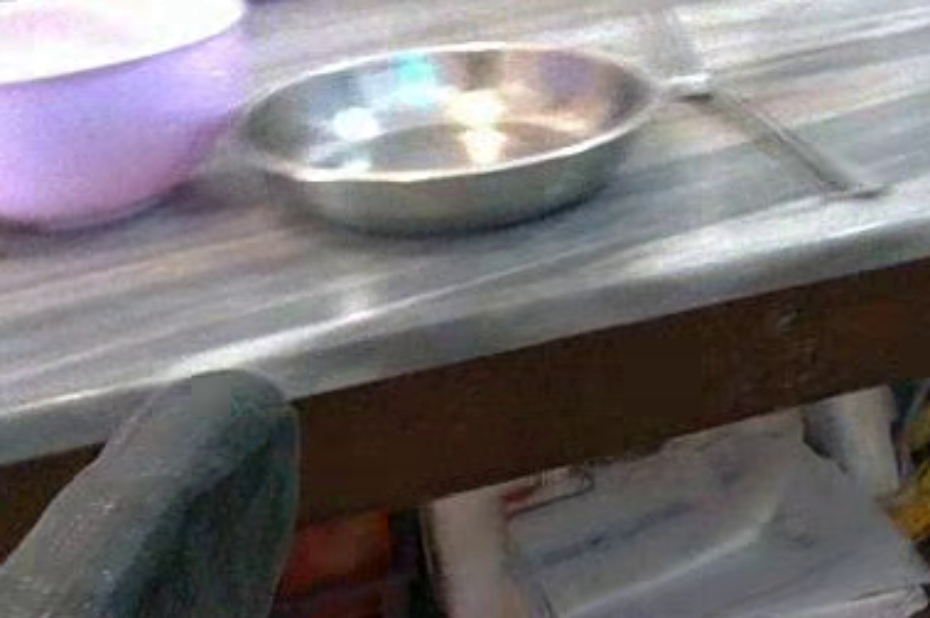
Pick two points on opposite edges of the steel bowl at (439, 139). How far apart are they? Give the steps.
True size ≈ 13.9 cm
Edges: (250, 154), (644, 123)
Apparent size = sqrt((644 - 250)^2 + (154 - 123)^2) = 395 px
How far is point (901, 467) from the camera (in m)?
1.01
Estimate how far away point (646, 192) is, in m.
0.37
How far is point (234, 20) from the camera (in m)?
0.35
